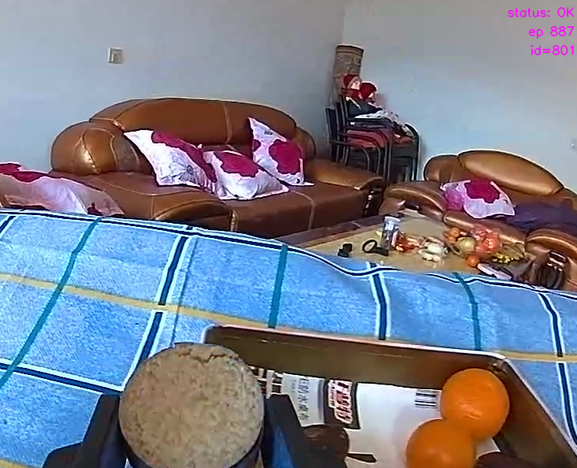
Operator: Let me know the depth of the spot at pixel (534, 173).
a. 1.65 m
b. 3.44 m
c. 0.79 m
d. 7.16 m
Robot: b. 3.44 m
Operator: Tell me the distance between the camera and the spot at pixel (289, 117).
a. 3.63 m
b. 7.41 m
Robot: a. 3.63 m
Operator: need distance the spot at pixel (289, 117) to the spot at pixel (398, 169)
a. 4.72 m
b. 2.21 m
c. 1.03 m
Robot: c. 1.03 m
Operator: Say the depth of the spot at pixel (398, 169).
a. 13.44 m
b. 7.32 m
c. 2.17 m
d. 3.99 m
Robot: d. 3.99 m
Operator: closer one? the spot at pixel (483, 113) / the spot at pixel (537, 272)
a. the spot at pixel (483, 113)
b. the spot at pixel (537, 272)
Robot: b. the spot at pixel (537, 272)
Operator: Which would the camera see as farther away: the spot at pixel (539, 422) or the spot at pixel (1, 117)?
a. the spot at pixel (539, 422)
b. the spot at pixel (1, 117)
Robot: b. the spot at pixel (1, 117)
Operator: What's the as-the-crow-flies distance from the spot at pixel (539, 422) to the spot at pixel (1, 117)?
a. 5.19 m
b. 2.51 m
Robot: b. 2.51 m
